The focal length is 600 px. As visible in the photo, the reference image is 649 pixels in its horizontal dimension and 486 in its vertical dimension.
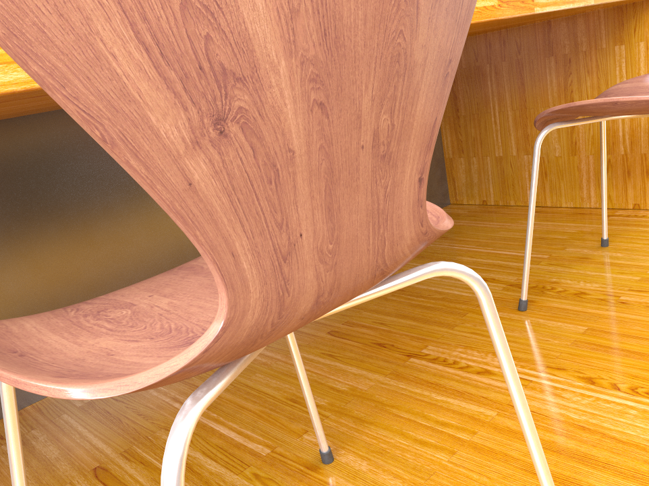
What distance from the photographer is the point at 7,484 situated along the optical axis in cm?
94

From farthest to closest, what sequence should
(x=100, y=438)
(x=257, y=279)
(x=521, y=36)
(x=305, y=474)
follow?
(x=521, y=36) → (x=100, y=438) → (x=305, y=474) → (x=257, y=279)

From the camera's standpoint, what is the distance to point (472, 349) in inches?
43.2

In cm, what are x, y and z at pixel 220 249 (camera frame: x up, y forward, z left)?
(0, 31, 5)

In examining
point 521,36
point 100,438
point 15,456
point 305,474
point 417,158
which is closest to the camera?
point 417,158

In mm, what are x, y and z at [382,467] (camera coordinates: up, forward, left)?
(-308, 822, -79)

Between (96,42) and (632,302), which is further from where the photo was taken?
(632,302)

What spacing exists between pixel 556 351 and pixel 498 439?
0.27m

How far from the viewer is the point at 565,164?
5.94ft

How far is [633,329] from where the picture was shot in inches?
41.8

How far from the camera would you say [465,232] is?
1.80 metres

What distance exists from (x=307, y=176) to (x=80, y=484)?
0.79m

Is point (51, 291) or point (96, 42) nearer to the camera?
point (96, 42)

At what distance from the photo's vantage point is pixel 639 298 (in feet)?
3.85

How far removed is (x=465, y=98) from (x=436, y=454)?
1.42 metres

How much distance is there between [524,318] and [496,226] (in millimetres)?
664

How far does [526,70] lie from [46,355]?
5.62 feet

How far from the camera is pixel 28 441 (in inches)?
41.9

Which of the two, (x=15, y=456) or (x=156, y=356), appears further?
(x=15, y=456)

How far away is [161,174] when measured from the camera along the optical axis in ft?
0.92

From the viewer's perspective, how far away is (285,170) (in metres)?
0.33

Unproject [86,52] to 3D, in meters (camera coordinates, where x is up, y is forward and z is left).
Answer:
(0.08, 0.24, 0.10)

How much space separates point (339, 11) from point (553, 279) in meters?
1.15
